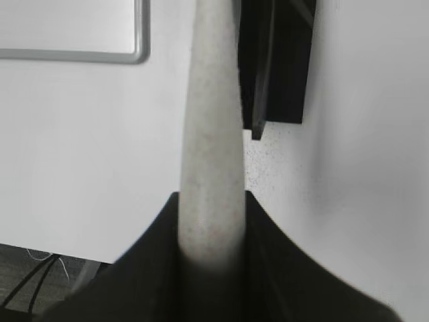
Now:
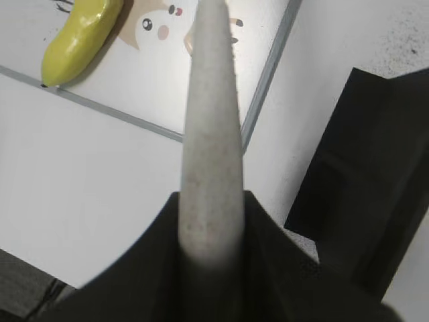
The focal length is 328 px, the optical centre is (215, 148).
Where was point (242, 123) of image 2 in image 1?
[135, 18]
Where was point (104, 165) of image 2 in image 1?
[21, 114]
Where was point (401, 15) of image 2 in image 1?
out of view
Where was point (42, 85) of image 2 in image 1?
out of view
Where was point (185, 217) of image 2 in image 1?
moved
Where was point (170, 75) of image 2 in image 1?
out of view
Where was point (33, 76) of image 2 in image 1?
out of view
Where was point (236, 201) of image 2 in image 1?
moved
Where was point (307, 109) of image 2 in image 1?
out of view
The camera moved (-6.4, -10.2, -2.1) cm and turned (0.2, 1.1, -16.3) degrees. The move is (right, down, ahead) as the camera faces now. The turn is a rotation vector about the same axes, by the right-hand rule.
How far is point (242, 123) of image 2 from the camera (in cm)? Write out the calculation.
In image 1: (135, 18)
Lens distortion: small
Without the rotation = (135, 18) rotated by (-0.2, -1.1, 16.3) degrees = (168, 1)
Shift in y = 1 - 123 = -122 px
Pixels from centre = 1 - 148 = -147 px
Depth = (focal length * move down - pixels from centre * move ahead) / shift = (328 * (-10.2) - (-147) * (-2.1)) / (-122) = (-3345.6 - 308.7) / (-122) = -3654.3 / (-122) = 30.0 cm
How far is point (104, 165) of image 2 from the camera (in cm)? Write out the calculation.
In image 1: (21, 114)
Lens distortion: small
Without the rotation = (21, 114) rotated by (-0.2, -1.1, 16.3) degrees = (30, 60)
Shift in y = 60 - 165 = -105 px
Pixels from centre = 60 - 148 = -88 px
Depth = (focal length * move down - pixels from centre * move ahead) / shift = (328 * (-10.2) - (-88) * (-2.1)) / (-105) = (-3345.6 - 184.8) / (-105) = -3530.4 / (-105) = 33.6 cm
